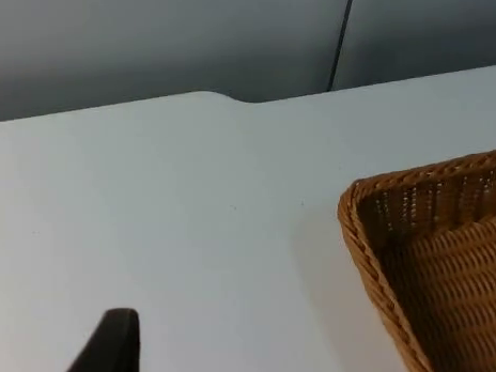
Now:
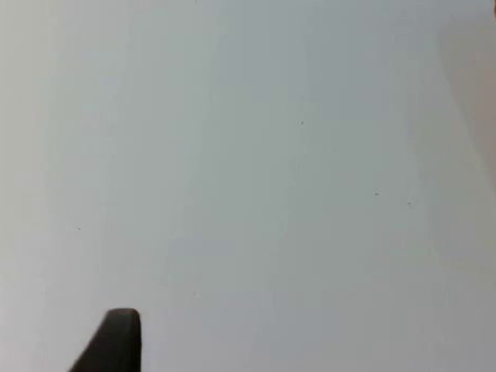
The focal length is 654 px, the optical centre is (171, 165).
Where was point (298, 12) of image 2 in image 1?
[148, 236]
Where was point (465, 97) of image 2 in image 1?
[333, 332]
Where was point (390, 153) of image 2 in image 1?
out of view
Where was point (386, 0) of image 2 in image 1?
[237, 202]
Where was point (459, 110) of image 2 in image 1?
[329, 352]
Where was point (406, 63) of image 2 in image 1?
[268, 292]
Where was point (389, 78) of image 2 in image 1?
[254, 318]
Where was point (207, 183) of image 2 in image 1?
out of view
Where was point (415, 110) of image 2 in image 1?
[285, 362]
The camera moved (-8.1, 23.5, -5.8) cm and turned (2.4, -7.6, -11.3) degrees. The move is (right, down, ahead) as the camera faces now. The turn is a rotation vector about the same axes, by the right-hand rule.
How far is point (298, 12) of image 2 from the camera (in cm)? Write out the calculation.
Same point in image 1: (148, 236)
Lens distortion: small
With the camera's turn undone = (148, 236) rotated by (-2.4, 7.6, 11.3) degrees = (218, 267)
Disparity in y = 267 - 12 = 255 px
Pixels from centre = 267 - 165 = 102 px
Depth = (focal length * move down - pixels from centre * move ahead) / disparity = (654 * 23.5 - 102 * (-5.8)) / 255 = (15369 - (-591.6)) / 255 = 15960.6 / 255 = 62.6 cm
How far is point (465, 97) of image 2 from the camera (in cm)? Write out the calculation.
Same point in image 1: (333, 332)
Lens distortion: small
With the camera's turn undone = (333, 332) rotated by (-2.4, 7.6, 11.3) degrees = (390, 408)
Disparity in y = 408 - 97 = 311 px
Pixels from centre = 408 - 165 = 243 px
Depth = (focal length * move down - pixels from centre * move ahead) / disparity = (654 * 23.5 - 243 * (-5.8)) / 311 = (15369 - (-1409.4)) / 311 = 16778.4 / 311 = 53.9 cm
